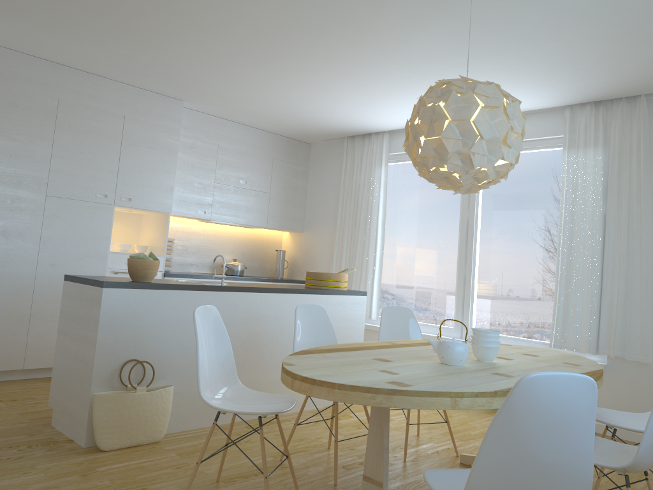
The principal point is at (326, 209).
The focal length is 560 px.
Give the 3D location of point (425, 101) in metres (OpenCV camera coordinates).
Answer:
(0.51, -0.56, 2.91)

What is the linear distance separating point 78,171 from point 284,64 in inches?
82.9

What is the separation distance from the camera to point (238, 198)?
21.3ft

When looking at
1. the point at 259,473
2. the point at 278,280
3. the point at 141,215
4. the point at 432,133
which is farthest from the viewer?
the point at 278,280

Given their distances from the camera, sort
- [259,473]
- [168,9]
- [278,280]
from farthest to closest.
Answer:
[278,280], [168,9], [259,473]

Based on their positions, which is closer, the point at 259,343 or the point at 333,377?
the point at 333,377

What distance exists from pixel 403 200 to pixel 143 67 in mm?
3036

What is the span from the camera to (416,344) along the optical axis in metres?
3.32

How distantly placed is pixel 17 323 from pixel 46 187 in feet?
3.76

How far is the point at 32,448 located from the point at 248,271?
3997mm

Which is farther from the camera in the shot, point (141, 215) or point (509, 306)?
point (141, 215)

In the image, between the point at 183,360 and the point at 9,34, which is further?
the point at 9,34

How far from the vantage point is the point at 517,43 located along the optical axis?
3733mm

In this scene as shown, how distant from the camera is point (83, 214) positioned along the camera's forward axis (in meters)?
5.03

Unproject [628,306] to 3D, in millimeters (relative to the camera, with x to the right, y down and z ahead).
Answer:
(2354, 757, 4400)

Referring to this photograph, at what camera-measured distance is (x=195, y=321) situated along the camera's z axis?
2.67 metres

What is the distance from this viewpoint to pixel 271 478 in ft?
9.83

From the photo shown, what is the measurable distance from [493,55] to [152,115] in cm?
327

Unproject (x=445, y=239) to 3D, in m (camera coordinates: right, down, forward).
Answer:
(1.23, 0.31, 5.83)

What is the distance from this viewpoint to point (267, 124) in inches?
255

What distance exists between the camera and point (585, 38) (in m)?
3.57

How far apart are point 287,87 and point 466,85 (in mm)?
2455

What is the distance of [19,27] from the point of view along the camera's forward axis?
13.6ft
